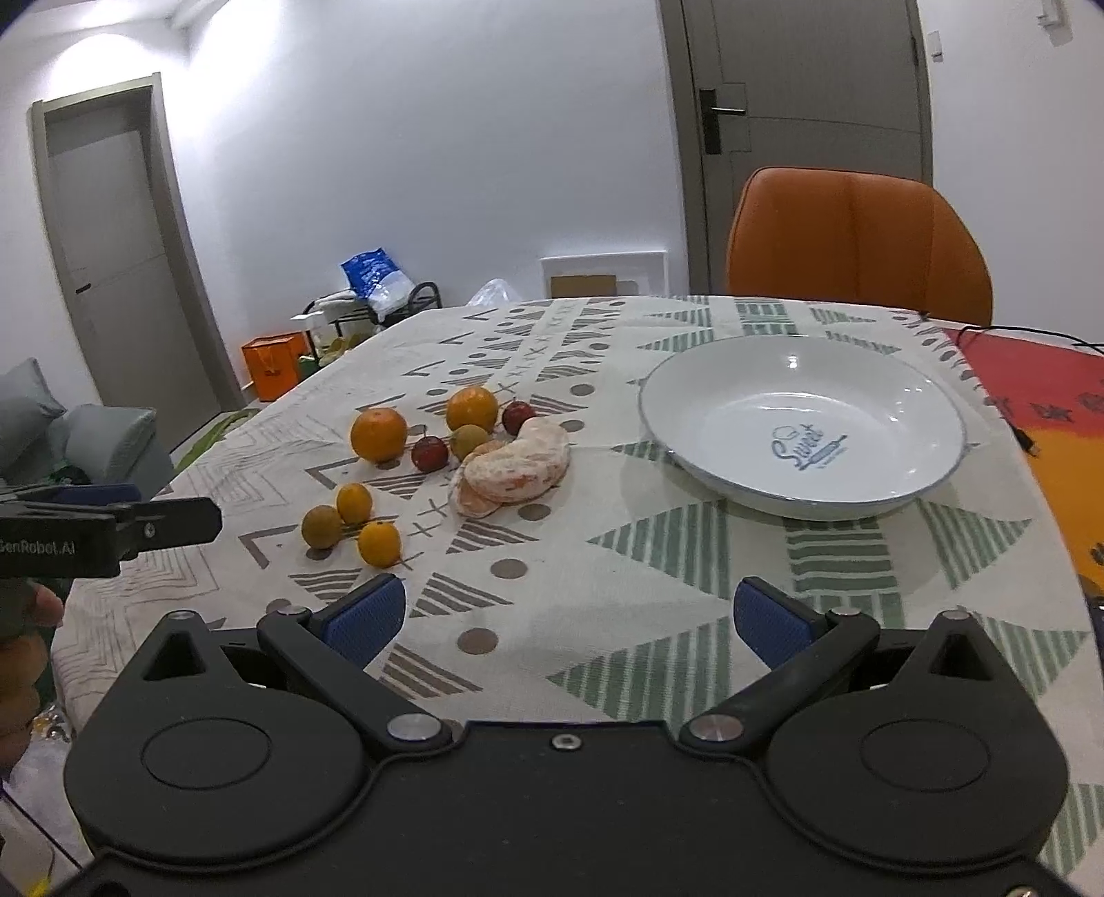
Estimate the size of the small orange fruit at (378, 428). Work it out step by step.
Real size ≈ 3.9 cm
Opposite edges: (378, 408), (378, 462)
Apparent size = 462 - 408 = 54 px
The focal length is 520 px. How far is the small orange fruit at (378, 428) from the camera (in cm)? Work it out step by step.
Depth = focal length × real size / apparent size = 520 × 3.9 / 54 = 37.6 cm
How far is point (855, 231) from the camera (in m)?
0.700
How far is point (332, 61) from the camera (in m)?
1.498
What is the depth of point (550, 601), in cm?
23.2
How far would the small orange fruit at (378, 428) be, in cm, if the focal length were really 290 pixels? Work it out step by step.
Depth = focal length × real size / apparent size = 290 × 3.9 / 54 = 20.9 cm
